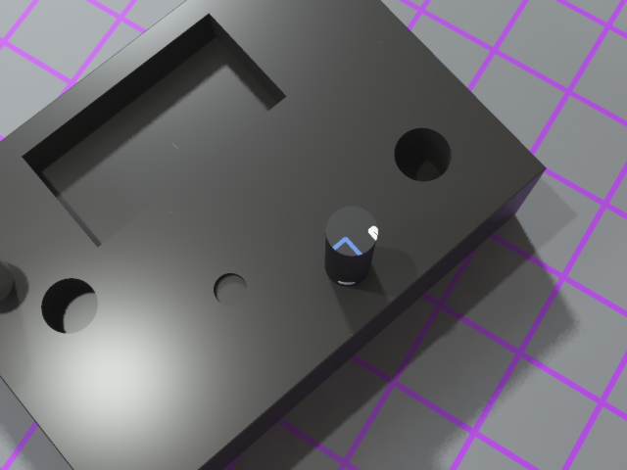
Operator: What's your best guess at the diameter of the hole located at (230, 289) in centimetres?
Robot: 1.2 cm
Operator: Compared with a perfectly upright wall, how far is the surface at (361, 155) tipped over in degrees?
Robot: 90 deg
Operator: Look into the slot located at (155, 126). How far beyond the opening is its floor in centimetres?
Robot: 1.8 cm
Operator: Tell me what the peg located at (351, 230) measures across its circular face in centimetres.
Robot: 1.7 cm
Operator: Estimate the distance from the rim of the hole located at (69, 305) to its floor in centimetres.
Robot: 2.0 cm
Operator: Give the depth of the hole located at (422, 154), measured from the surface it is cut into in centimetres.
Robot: 3.2 cm
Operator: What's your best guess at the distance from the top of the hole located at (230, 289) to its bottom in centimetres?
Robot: 0.3 cm
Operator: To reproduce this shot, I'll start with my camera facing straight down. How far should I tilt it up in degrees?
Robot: 16 deg
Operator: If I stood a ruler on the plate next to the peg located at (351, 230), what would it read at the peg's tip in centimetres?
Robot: 4.6 cm
